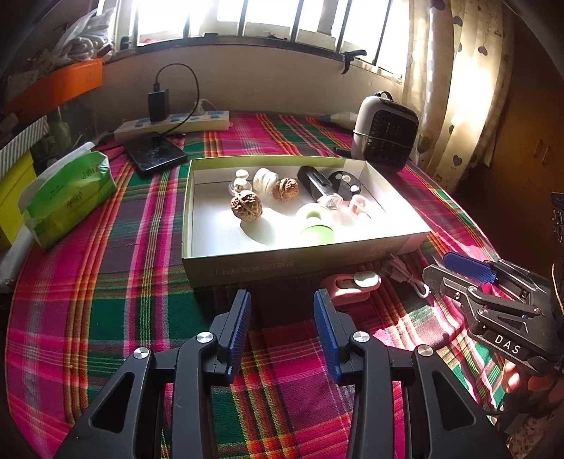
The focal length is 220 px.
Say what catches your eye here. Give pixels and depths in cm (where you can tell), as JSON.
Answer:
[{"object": "green tissue pack", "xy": [71, 201]}, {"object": "white power strip", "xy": [173, 123], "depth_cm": 34.6}, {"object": "white ribbed roll", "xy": [264, 179], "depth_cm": 23.2}]

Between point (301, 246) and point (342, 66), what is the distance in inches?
24.32

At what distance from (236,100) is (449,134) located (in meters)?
0.811

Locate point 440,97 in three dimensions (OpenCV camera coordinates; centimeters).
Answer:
(39.9, -35.7, 34.5)

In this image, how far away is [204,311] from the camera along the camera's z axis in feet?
0.482

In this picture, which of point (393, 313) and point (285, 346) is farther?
point (393, 313)

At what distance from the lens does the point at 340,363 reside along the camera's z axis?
68mm

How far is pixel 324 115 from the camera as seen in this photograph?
0.518 meters

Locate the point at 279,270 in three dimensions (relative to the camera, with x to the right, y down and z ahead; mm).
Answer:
(-2, 24, 168)

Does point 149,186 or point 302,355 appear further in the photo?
point 149,186

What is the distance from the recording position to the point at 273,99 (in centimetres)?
50.9

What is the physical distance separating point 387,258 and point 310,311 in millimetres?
105

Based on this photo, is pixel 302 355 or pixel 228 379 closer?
pixel 228 379

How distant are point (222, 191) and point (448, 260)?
9.79 inches

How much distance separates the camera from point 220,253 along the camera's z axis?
0.601 feet

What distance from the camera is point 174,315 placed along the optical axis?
0.459ft

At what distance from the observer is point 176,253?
0.177 metres

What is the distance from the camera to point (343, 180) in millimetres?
259
